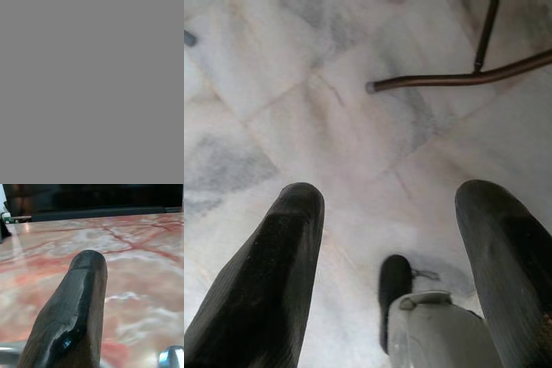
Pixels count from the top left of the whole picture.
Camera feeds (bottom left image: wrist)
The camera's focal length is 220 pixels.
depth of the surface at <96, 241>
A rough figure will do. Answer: Around 22 inches
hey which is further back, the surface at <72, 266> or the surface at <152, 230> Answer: The surface at <152, 230>
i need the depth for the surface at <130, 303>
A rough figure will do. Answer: Around 12 inches
